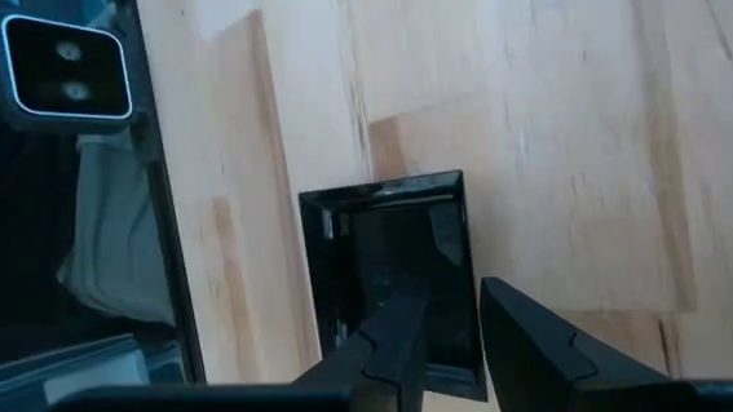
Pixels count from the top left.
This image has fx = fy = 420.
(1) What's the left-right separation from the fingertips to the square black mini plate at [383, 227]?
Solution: 2.2 centimetres left.
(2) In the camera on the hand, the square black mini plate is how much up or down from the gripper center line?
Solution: 0.8 centimetres up in the tool frame.
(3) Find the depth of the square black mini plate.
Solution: Roughly 13.1 centimetres.
